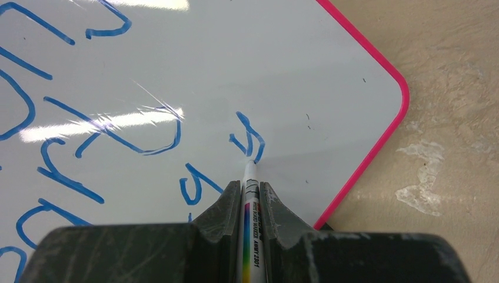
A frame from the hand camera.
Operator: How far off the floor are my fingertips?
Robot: ~9.9 centimetres
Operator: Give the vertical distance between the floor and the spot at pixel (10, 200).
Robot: ~14.5 centimetres
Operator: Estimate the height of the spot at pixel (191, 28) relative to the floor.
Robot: ~13.2 centimetres
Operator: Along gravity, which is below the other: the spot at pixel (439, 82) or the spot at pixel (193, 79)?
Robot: the spot at pixel (439, 82)
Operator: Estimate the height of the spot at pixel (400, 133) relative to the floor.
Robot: ~0.0 centimetres
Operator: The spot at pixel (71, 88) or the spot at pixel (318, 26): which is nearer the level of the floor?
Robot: the spot at pixel (318, 26)
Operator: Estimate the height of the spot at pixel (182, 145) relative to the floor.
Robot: ~10.3 centimetres
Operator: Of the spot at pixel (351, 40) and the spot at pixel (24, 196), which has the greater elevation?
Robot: the spot at pixel (24, 196)
